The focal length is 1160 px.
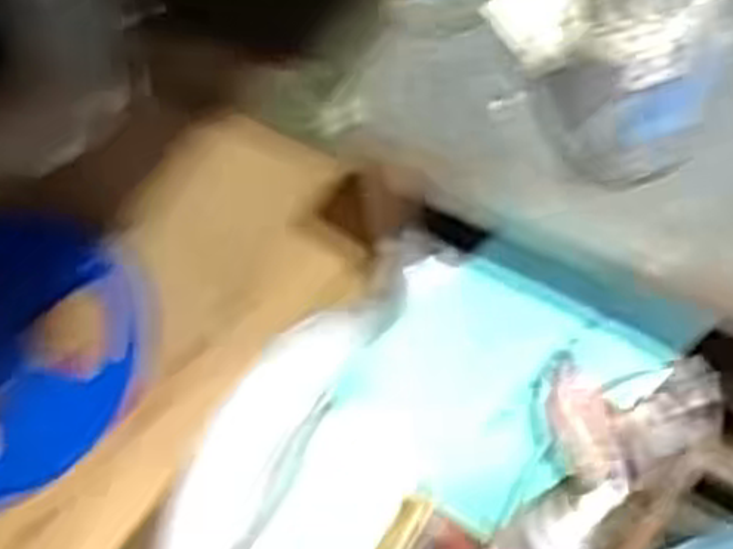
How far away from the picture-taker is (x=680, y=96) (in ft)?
2.720

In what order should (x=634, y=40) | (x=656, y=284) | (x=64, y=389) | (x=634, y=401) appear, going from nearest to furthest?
1. (x=634, y=40)
2. (x=656, y=284)
3. (x=634, y=401)
4. (x=64, y=389)

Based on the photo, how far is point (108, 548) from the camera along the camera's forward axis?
109.1 cm

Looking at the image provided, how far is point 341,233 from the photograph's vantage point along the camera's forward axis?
121.0 cm

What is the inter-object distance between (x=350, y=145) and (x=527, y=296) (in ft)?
0.709

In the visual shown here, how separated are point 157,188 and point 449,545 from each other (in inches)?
19.13

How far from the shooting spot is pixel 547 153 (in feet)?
3.113

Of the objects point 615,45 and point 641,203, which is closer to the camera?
point 615,45

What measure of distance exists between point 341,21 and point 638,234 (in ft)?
3.322

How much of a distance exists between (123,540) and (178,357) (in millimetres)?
215

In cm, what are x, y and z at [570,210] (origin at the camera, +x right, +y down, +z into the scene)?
(16.1, -5.0, 90.9)

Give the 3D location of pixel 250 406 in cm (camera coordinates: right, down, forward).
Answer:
(-9.9, 11.3, 101.6)

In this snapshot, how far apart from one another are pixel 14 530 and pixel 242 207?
376 mm

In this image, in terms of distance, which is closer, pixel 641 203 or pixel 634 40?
pixel 634 40

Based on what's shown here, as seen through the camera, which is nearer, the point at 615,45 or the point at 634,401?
the point at 615,45

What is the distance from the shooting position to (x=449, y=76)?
1002 millimetres

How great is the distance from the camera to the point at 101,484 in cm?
110.5

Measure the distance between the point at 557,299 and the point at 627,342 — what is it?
75 mm

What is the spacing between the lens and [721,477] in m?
1.110

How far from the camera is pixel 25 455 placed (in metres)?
1.118

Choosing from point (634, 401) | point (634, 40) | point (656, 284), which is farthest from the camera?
point (634, 401)

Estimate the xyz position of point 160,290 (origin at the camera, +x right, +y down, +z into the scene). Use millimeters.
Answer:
(-210, 16, 1212)

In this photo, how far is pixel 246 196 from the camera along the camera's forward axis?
1.213m
